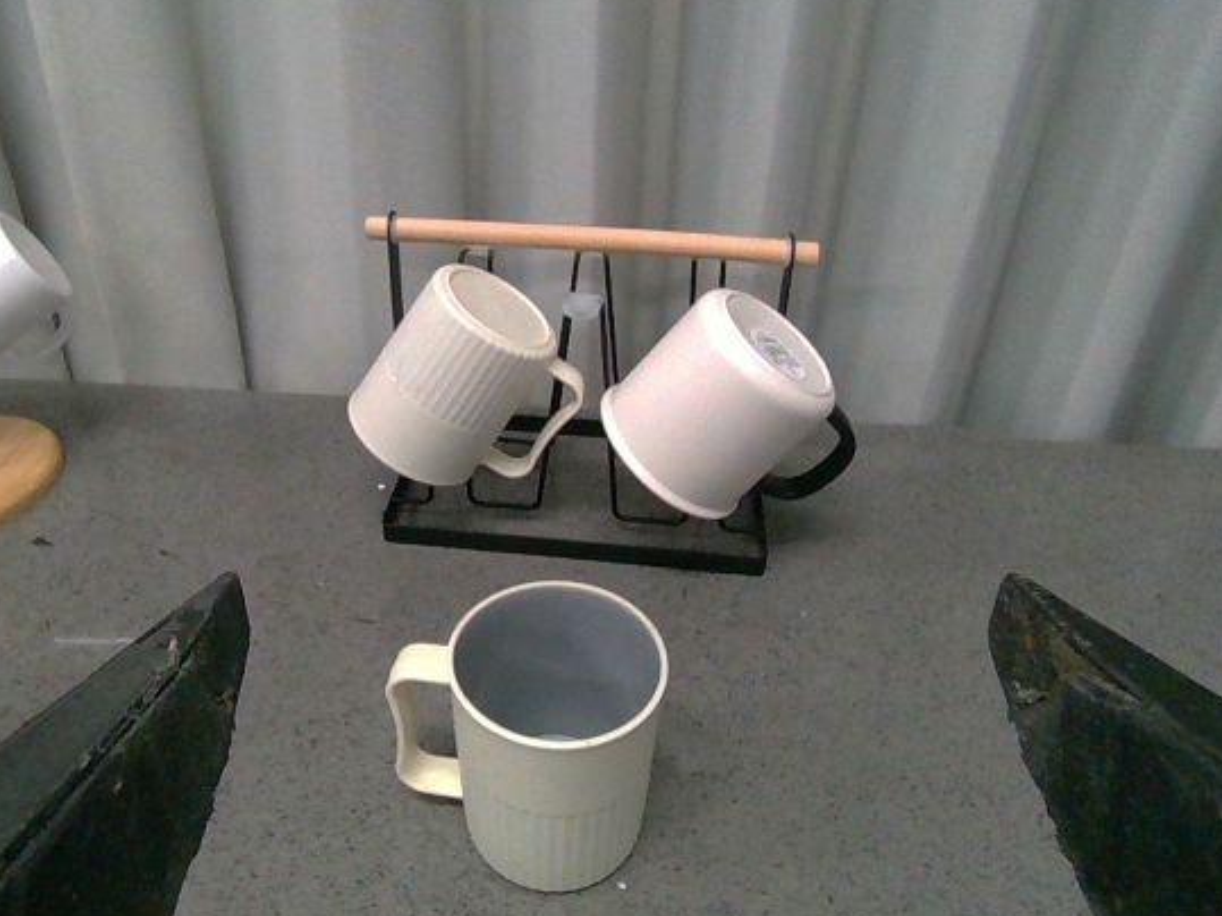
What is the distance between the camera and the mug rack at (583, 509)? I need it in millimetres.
569mm

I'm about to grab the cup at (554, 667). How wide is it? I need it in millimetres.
106mm

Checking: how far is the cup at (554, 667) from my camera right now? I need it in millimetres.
400mm

